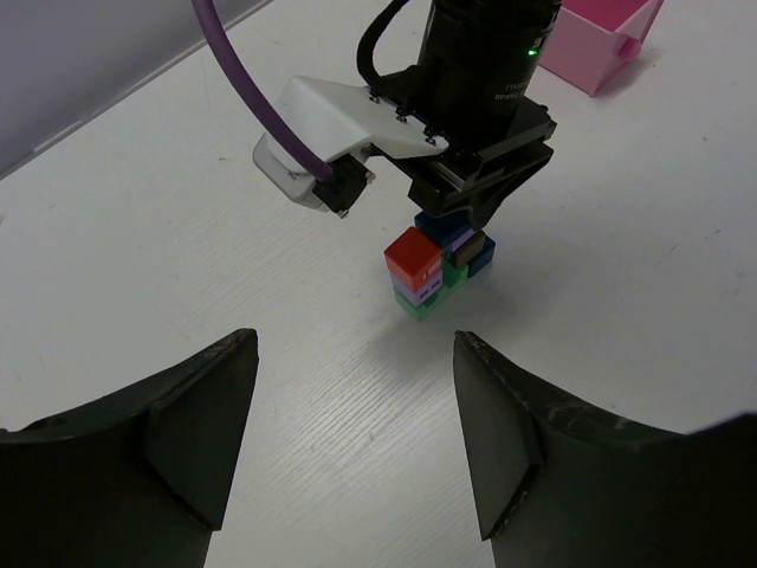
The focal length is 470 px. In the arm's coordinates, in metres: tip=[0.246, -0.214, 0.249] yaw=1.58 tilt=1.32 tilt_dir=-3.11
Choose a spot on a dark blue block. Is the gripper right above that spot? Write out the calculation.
Dark blue block: pixel (445, 230)
Where the gripper would land: (394, 436)
Error right in the image ~ 0.043 m
Error up in the image ~ 0.129 m
Image right, in the arm's axes = (cos(yaw), sin(yaw)) = (cos(1.58), sin(1.58)) = (-0.009, 1.000)
Image up, in the arm's axes = (-sin(yaw), cos(yaw)) = (-1.000, -0.009)
Move = error right * image right + error up * image up = 0.043 * (-0.009, 1.000) + 0.129 * (-1.000, -0.009) = (-0.129, 0.042) m
New position = tip + move = (0.246, -0.214) + (-0.129, 0.042) = (0.117, -0.172) m
Distance to move = sqrt((-0.129)**2 + 0.042**2) = 0.136 m
Lined up (within 0.02 m)? 0.136 >= 0.02, so no
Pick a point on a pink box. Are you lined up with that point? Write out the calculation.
Pink box: pixel (597, 36)
Where the gripper would land: (394, 436)
Error right in the image ~ 0.194 m
Error up in the image ~ 0.333 m
Image right, in the arm's axes = (cos(yaw), sin(yaw)) = (cos(1.58), sin(1.58)) = (-0.009, 1.000)
Image up, in the arm's axes = (-sin(yaw), cos(yaw)) = (-1.000, -0.009)
Move = error right * image right + error up * image up = 0.194 * (-0.009, 1.000) + 0.333 * (-1.000, -0.009) = (-0.335, 0.191) m
New position = tip + move = (0.246, -0.214) + (-0.335, 0.191) = (-0.089, -0.023) m
Distance to move = sqrt((-0.335)**2 + 0.191**2) = 0.386 m
Lined up (within 0.02 m)? 0.386 >= 0.02, so no
